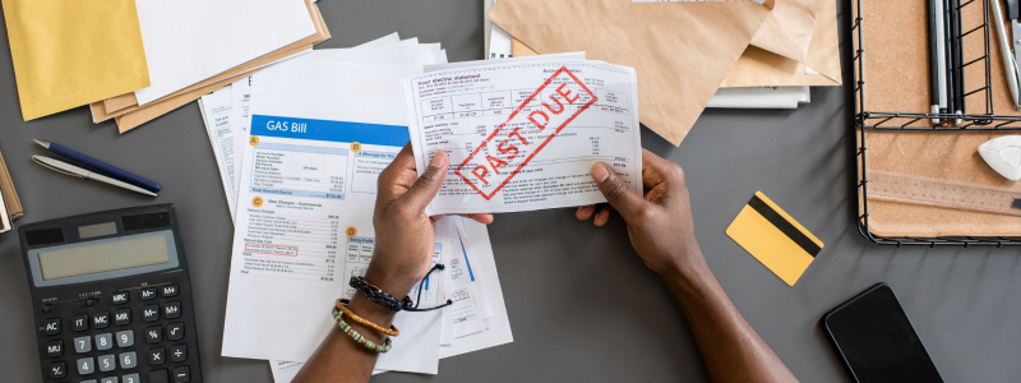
[request] How far off is the ballpoint pen at (101, 166) from whoever took this picture? A rough figure will do.
[reply] 559mm
[request] How far off is the electric statement document at (523, 130) from whoever took this picture? A rough figure will do.
[reply] 502mm
[request] How far off is the white paper at (314, 208) from whoever took this picture? A rough figure will do.
[reply] 563mm
[request] How far off is the white pen at (86, 174) from whoever took this picture? A rough figure will do.
[reply] 560mm
[request] How far off is the brown envelope at (180, 101) from whoever took this picture? A rough figure will do.
[reply] 569mm
[request] How far off is the spot at pixel (881, 12) from whoever took this picture? A rough figure will do.
[reply] 592mm
[request] How far back from the lens is the spot at pixel (952, 44)? A rough figure will do.
[reply] 577mm
